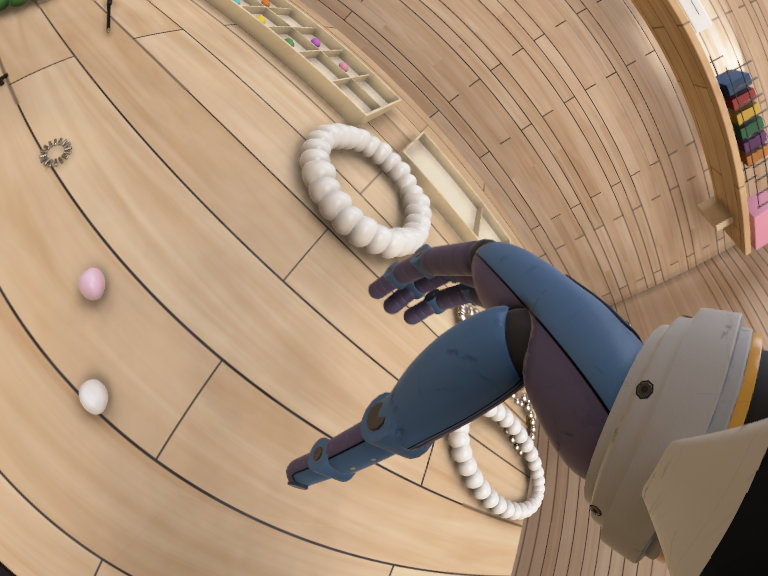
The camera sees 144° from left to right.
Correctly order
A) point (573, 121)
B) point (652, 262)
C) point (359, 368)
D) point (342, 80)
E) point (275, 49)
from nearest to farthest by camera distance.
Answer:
point (359, 368)
point (275, 49)
point (342, 80)
point (573, 121)
point (652, 262)

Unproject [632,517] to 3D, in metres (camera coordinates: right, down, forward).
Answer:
(0.046, 0.042, 0.031)

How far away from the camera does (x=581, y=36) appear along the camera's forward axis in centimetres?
61.2

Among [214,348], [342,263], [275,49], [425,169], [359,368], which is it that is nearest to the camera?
[214,348]

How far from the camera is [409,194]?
425mm

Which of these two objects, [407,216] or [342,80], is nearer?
[407,216]

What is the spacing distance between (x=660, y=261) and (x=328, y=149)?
4.914ft

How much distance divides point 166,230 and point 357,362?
0.206 metres

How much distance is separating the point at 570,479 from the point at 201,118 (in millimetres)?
1412

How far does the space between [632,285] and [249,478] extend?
5.314 ft

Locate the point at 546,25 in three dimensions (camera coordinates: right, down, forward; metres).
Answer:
(0.537, -0.868, 0.638)

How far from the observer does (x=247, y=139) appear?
28.6 cm

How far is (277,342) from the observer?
0.234 meters

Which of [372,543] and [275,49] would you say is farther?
[275,49]

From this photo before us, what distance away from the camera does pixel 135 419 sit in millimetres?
137

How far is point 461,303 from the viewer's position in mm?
204

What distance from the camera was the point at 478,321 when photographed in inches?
3.44

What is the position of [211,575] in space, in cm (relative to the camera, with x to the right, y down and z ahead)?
(-11.7, 19.5, 11.6)

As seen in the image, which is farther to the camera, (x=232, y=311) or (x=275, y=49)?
(x=275, y=49)

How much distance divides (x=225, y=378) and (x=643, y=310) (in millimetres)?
1590

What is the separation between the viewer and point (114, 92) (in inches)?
7.04

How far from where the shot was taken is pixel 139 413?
14.0 cm

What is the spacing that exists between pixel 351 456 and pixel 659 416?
0.103 metres
